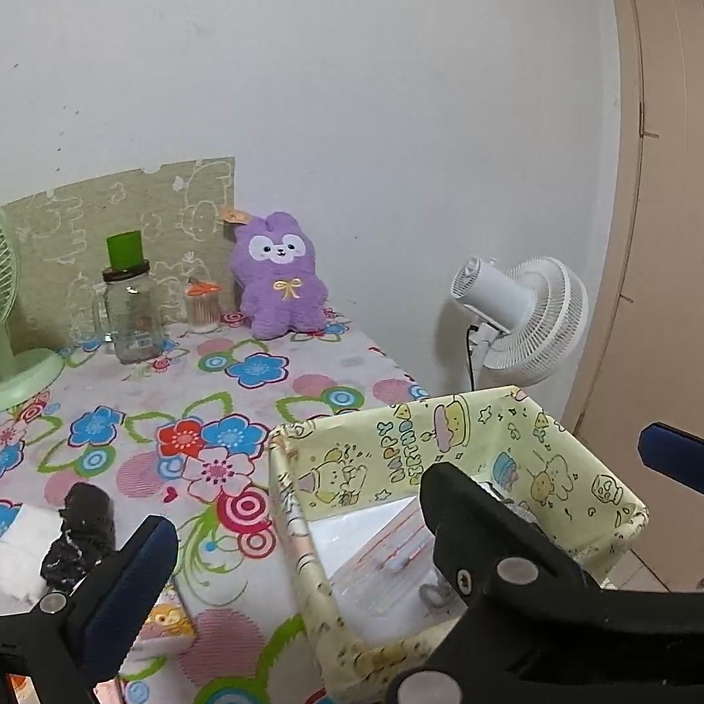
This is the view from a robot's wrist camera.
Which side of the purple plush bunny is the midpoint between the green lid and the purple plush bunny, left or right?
left
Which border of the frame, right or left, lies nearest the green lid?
left
